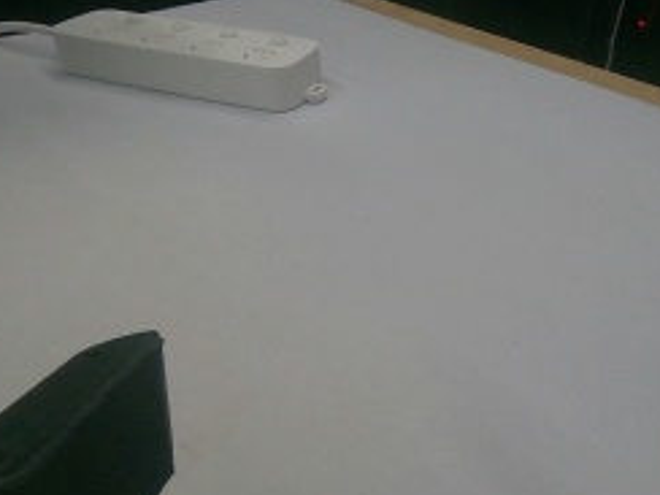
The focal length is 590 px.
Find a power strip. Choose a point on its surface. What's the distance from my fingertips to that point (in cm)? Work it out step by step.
Where the fingertips would meet: at (405, 353), depth ≈ 11.2 cm
Power strip: at (190, 50), depth ≈ 41.1 cm
Ahead = object depth - fingertip depth = 41.1 - 11.2 = 29.9 cm
Right of the fingertips ≈ -12.7 cm
Down from the fingertips ≈ -19.5 cm
Total distance = sqrt(ahead^2 + right^2 + down^2) = sqrt(29.9^2 + (-12.7)^2 + (-19.5)^2) = 37.9 cm
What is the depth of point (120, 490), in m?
0.075
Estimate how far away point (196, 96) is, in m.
0.421
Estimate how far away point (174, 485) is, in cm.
18.8
